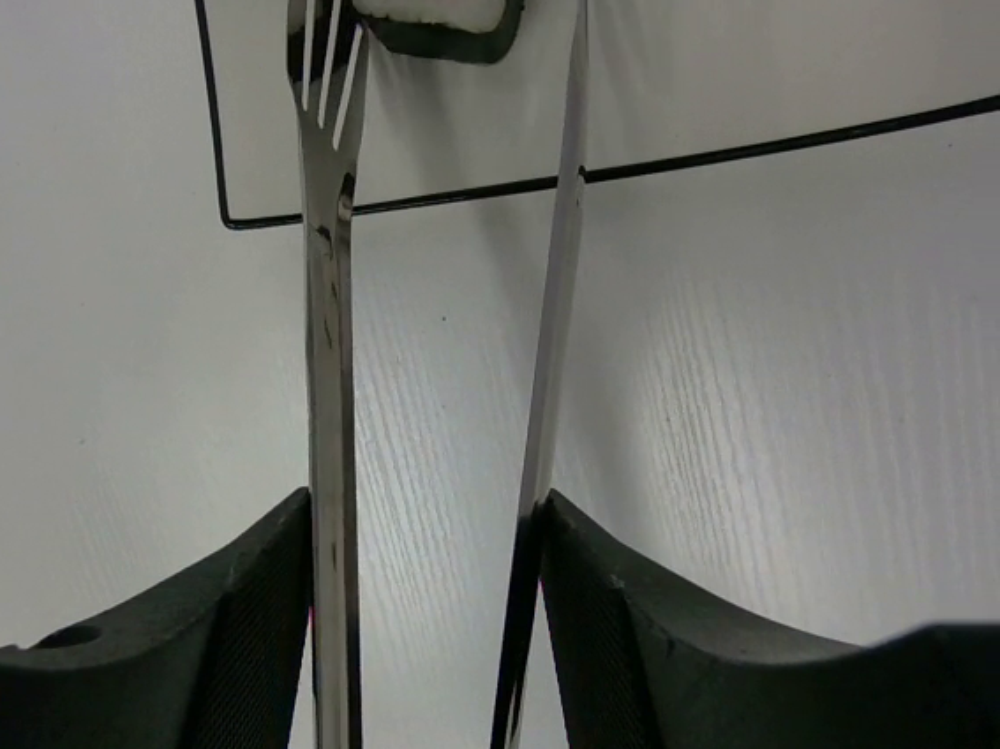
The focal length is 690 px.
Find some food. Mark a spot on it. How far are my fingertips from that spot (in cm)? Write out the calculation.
Where the fingertips would meet: pixel (423, 503), depth ≈ 14.9 cm
Food: pixel (461, 22), depth ≈ 18.1 cm
Forward = object depth - fingertip depth = 18.1 - 14.9 = 3.2 cm
Right of the fingertips ≈ 1.0 cm
Down from the fingertips ≈ -12.3 cm
Distance = √(forward² + right² + down²) = √(3.2² + 1.0² + (-12.3)²) = 12.7 cm
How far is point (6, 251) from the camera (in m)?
0.259
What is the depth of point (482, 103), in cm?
20.4
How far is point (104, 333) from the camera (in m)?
0.256
